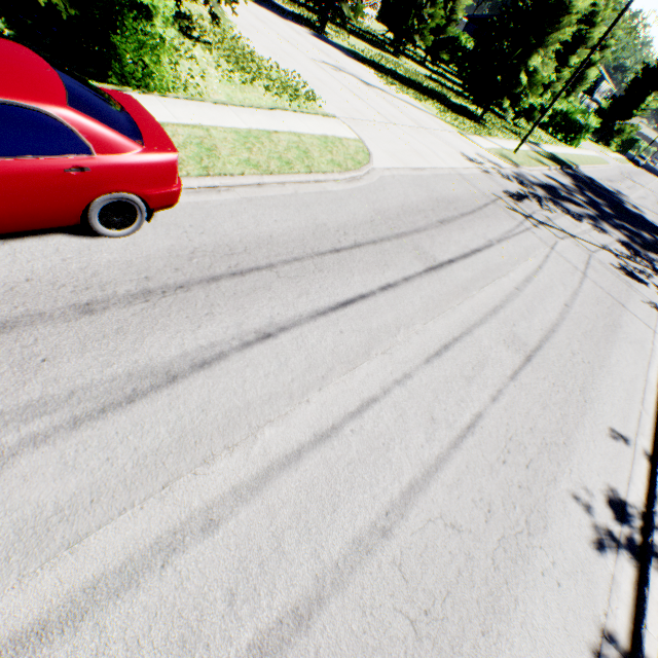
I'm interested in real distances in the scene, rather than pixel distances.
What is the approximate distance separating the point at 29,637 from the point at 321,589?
2.09 metres

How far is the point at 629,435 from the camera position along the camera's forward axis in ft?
20.6

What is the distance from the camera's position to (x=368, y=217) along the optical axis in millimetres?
7812

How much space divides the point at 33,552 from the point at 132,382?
149 centimetres

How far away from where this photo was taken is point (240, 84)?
10.0 metres

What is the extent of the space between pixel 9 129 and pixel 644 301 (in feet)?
54.9

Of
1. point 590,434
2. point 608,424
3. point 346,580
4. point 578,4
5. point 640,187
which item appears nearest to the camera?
point 346,580

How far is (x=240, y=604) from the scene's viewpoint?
2.69m

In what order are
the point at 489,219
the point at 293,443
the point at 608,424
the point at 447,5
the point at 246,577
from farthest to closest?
the point at 447,5 > the point at 489,219 > the point at 608,424 > the point at 293,443 > the point at 246,577

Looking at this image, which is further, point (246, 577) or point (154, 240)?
point (154, 240)

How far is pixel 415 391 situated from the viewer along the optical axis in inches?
192

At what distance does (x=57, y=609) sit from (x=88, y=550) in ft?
1.15

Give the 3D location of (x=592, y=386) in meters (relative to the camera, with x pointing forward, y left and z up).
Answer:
(6.88, -5.51, -1.19)

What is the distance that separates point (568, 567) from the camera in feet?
13.3

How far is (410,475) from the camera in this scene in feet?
13.1

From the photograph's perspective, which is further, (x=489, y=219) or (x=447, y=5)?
(x=447, y=5)

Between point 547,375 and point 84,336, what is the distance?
7575mm

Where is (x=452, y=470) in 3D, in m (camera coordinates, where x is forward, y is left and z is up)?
(4.27, -1.61, -1.83)

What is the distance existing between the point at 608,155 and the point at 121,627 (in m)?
68.6

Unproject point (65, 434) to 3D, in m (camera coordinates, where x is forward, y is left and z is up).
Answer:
(2.96, 2.37, -0.95)

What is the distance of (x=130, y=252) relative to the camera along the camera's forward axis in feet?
14.8

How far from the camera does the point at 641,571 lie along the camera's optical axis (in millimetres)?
4395

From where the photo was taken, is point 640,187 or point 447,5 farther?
point 640,187
